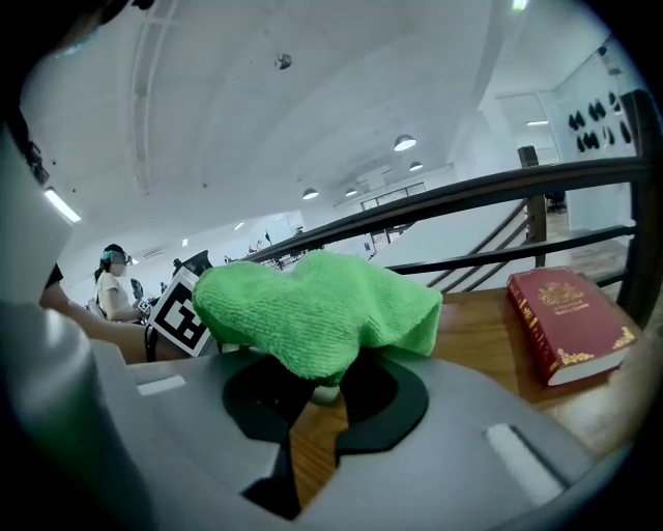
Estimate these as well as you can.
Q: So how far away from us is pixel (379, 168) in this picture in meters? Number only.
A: 5.11
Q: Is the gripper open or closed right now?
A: The gripper looks closed or nearly closed, with the cloth held at its tips.
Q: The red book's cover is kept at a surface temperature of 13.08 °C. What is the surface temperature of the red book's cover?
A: 13.08 °C
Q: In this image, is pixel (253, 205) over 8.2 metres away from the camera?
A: No
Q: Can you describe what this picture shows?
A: A gripper holds a green cloth above a wooden surface with a red book on it, beside a dark railing in a bright white room where a person is seated in the background.
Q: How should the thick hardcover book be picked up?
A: Grip it firmly across the spine and keep the covers closed so the pages don't flop open or bend.
